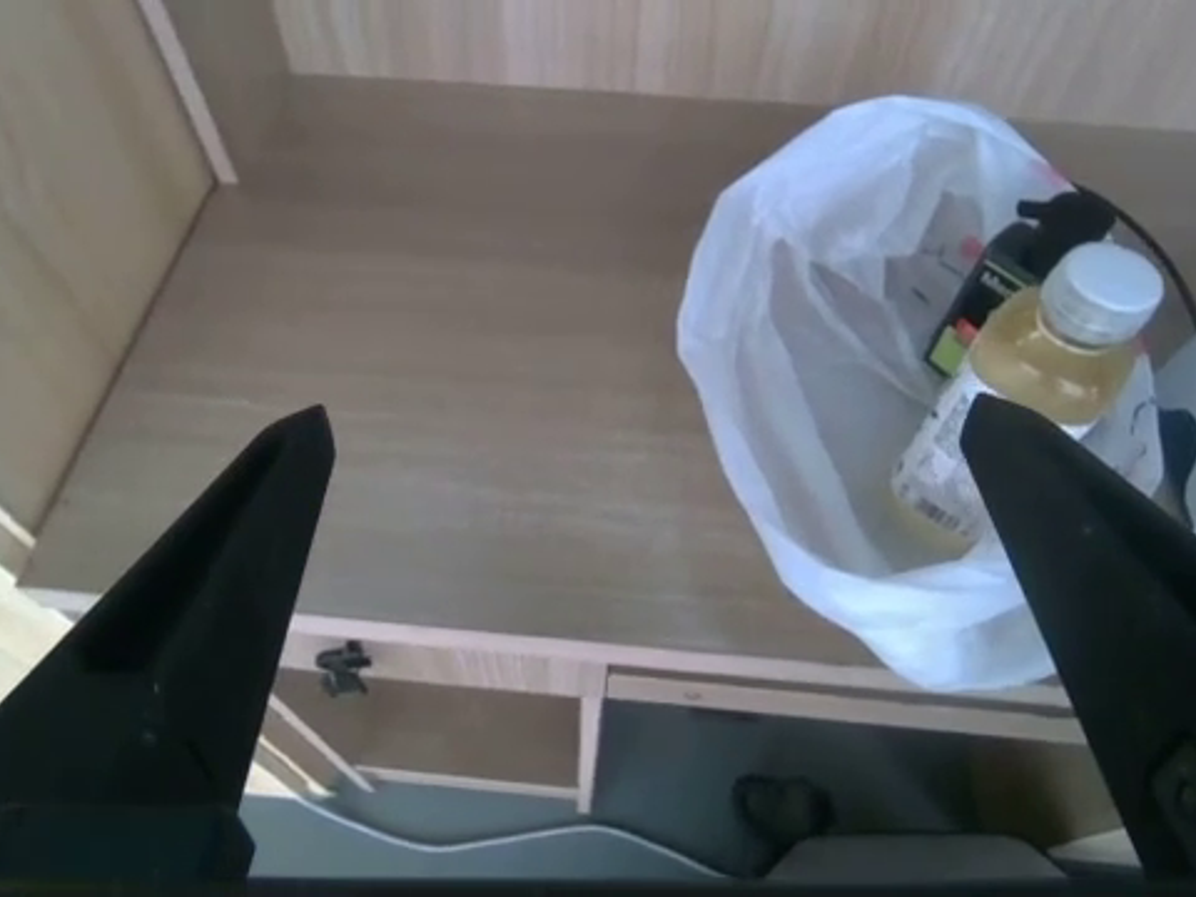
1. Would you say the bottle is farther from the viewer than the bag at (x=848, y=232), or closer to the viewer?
Closer
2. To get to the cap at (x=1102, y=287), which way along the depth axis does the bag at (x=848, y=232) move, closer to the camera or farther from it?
Closer
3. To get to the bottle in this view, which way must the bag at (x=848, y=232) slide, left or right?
Right
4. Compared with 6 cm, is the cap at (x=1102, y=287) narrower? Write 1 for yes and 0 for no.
1
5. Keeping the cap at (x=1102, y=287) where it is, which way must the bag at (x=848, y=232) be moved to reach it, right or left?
Right
